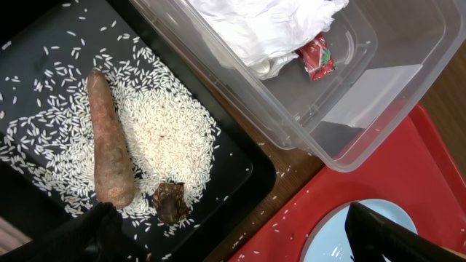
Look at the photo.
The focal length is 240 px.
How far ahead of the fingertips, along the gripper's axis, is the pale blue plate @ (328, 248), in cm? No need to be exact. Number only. 14
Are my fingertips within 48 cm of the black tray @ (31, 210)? Yes
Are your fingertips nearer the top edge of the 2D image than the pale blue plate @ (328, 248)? Yes
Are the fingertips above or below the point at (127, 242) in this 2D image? Above
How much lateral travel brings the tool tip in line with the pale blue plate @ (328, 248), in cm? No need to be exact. 12 right
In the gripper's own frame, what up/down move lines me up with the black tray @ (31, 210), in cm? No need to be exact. 8 down
